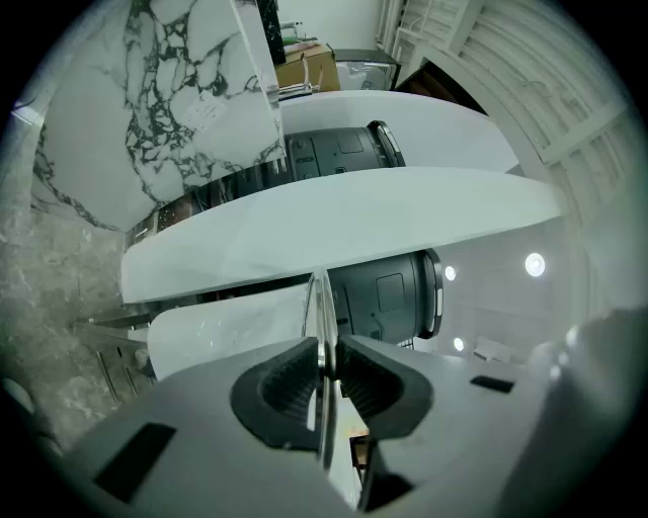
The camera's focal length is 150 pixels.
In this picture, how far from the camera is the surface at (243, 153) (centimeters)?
30.4 cm
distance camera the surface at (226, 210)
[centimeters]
34.3 cm
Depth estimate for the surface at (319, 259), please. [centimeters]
32.1 cm
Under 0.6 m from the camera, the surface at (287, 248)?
Yes
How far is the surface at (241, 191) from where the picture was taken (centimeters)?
67.9 cm
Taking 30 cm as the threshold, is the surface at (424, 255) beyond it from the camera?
Yes
